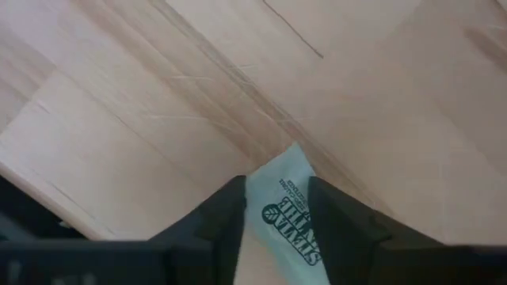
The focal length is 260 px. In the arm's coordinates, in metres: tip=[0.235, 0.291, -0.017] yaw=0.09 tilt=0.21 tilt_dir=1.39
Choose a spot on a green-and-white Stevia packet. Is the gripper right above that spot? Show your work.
Green-and-white Stevia packet: at (277, 218)
Where the gripper would land: (278, 184)
Offset right in the picture ≈ 0.000 m
Offset up in the picture ≈ -0.014 m
Picture right, in the arm's axes = (cos(yaw), sin(yaw)) = (cos(0.09), sin(0.09)) = (0.996, 0.090)
Picture up, in the arm's axes = (-sin(yaw), cos(yaw)) = (-0.090, 0.996)
Move = offset right × picture right + offset up × picture up = 0.000 × (0.996, 0.090) + (-0.014) × (-0.090, 0.996) = (0.001, -0.014) m
New position = tip + move = (0.235, 0.291) + (0.001, -0.014) = (0.236, 0.277) m
Distance to move = √(0.001² + (-0.014)²) = 0.014 m
Lined up (within 0.02 m)? 0.014 < 0.02, so yes
